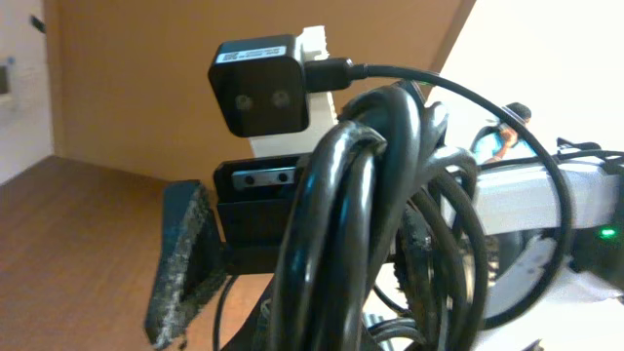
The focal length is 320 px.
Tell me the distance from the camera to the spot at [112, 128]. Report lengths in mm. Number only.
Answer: 782
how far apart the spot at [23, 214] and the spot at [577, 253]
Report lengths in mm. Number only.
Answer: 850
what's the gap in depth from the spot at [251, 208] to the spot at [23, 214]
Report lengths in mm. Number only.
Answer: 407
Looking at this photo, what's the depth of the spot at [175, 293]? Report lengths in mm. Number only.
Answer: 130
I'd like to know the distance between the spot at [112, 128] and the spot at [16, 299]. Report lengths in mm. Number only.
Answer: 445
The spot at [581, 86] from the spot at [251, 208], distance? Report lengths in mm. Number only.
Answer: 2987
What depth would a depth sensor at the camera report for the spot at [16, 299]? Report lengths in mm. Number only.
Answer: 460
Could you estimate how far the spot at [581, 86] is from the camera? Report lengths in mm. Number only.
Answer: 2295
